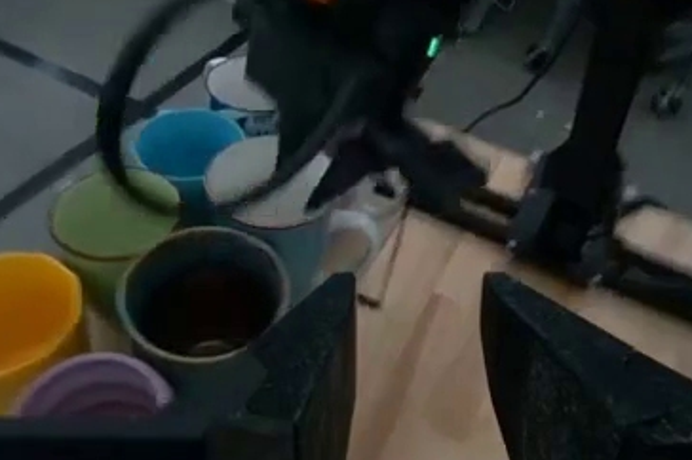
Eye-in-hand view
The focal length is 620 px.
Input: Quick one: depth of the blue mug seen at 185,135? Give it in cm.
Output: 49.9 centimetres
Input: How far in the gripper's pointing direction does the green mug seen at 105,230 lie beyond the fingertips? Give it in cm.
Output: 28.3 centimetres
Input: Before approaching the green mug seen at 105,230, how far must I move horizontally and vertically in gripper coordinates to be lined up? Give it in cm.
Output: left by 19.0 centimetres and down by 10.5 centimetres
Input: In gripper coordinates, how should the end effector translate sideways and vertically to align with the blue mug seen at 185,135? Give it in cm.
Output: left by 16.4 centimetres and down by 6.6 centimetres
